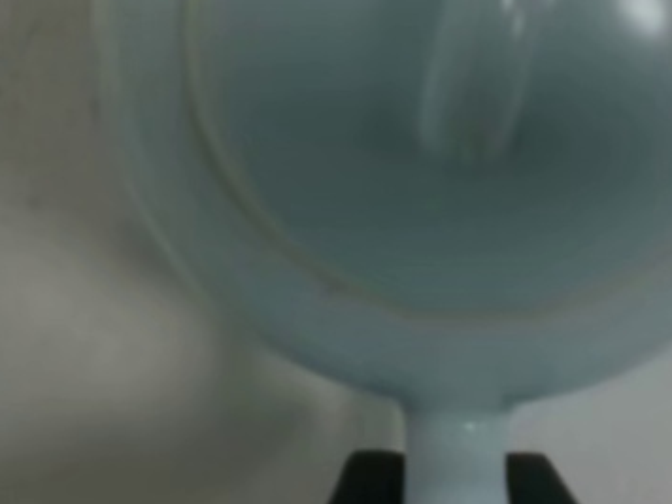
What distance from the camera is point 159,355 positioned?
172 mm

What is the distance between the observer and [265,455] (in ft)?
0.560

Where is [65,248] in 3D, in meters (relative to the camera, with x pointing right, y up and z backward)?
(-0.040, 0.001, -0.175)

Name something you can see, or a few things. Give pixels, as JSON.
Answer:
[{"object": "blue porcelain teapot", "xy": [469, 78]}]

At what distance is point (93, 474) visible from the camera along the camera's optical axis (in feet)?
0.564

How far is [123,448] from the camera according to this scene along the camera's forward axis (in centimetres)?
17.2

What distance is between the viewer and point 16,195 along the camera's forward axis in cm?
17.6

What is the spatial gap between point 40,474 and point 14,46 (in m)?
0.064

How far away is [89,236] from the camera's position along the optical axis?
0.174 metres

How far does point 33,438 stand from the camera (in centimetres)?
17.3

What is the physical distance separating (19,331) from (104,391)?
1.5 cm

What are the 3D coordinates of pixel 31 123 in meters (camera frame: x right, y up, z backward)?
(-0.046, 0.019, -0.176)

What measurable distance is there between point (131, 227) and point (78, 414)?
28mm

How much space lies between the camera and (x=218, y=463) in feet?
0.561
